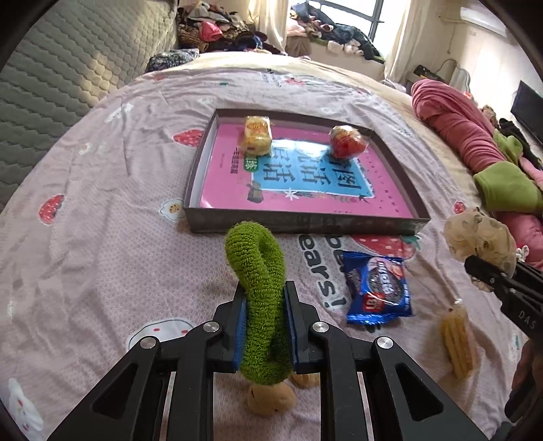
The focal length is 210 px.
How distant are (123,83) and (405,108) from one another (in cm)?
127.7

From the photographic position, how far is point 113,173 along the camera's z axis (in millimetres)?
233

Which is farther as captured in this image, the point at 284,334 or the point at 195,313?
the point at 195,313

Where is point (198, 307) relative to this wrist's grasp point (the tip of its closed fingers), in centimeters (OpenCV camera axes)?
(-5.7, 2.7, 2.8)

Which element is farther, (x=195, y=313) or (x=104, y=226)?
(x=104, y=226)

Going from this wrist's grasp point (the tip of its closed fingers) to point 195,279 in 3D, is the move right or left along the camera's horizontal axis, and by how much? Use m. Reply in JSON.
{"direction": "left", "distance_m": 0.063}

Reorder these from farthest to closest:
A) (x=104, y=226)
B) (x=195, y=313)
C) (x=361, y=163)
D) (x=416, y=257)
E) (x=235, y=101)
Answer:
(x=235, y=101), (x=361, y=163), (x=416, y=257), (x=104, y=226), (x=195, y=313)

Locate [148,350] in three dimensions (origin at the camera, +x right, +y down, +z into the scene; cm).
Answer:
(-4.5, 4.4, 6.0)

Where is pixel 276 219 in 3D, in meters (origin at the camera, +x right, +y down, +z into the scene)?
(0.008, -0.013, 0.202)

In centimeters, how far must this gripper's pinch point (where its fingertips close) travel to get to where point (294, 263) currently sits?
7.5

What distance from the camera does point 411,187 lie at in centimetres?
26.1

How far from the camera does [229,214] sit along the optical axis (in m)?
0.192

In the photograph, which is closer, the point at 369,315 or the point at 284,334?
the point at 284,334

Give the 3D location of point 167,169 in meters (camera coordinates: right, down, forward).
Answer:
(-0.136, -0.086, 0.252)

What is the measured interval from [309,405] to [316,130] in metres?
0.398

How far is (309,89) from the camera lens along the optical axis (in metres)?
0.504

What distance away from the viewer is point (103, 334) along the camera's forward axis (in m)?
0.121

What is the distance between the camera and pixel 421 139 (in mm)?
444

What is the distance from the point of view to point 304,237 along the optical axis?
219mm

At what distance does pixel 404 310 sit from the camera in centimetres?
15.1

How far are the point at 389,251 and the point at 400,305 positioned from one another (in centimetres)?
8.2

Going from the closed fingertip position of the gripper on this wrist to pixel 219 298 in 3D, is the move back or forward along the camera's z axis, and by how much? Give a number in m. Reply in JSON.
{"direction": "forward", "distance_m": 0.036}

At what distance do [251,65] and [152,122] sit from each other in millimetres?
702

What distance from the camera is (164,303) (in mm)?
154

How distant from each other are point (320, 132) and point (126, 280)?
37.6 centimetres

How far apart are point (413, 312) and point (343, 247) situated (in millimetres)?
108

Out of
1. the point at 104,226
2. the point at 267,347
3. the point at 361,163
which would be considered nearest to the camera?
the point at 267,347
